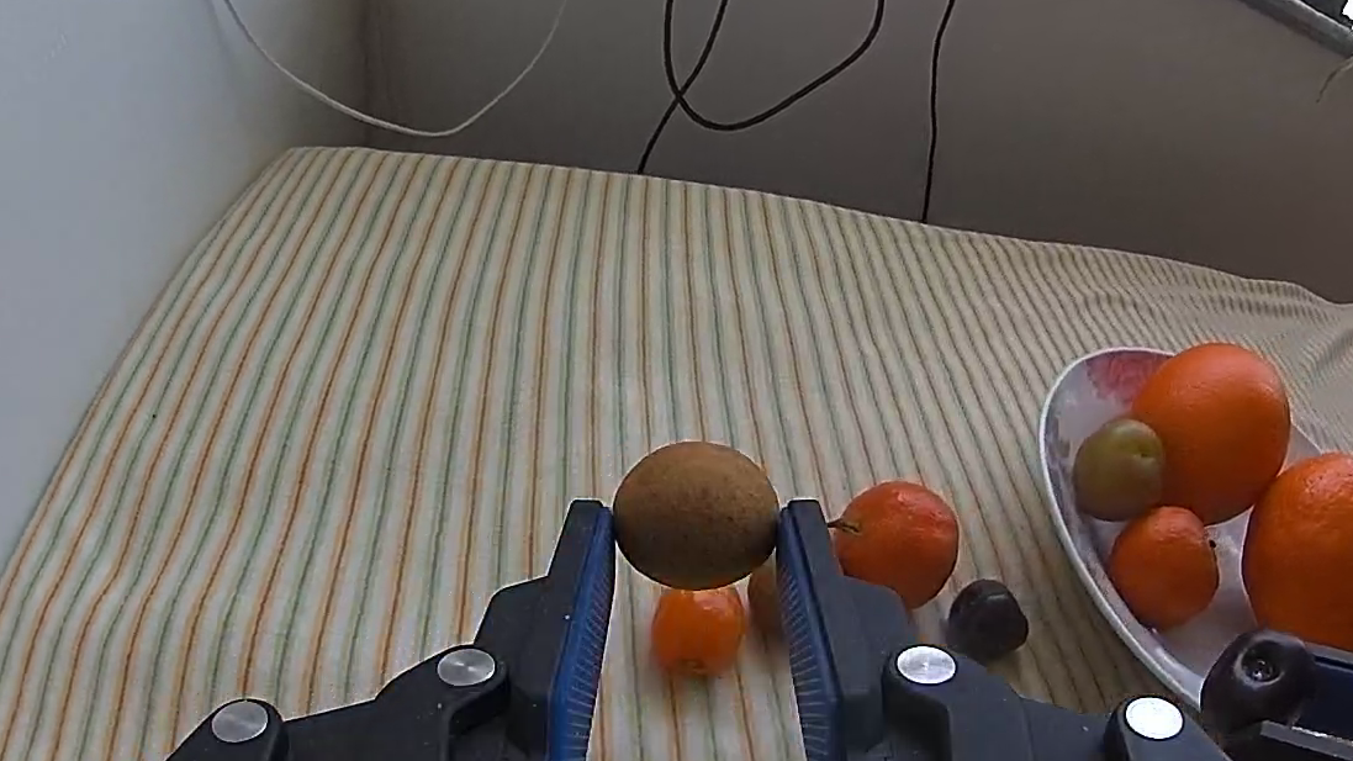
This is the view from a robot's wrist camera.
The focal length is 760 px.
From the camera, which is not to the left of the other, the kiwi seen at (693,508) or the larger orange seen at (1214,402)? The larger orange
In the OpenGL convention, where the camera looks down the negative z axis, which object has a z value nearer to zero, the larger orange seen at (1214,402) or the kiwi? The kiwi
From the camera's view, which of right or left makes the statement 'the larger orange seen at (1214,402) lies to the ___ of the kiwi' true? Right
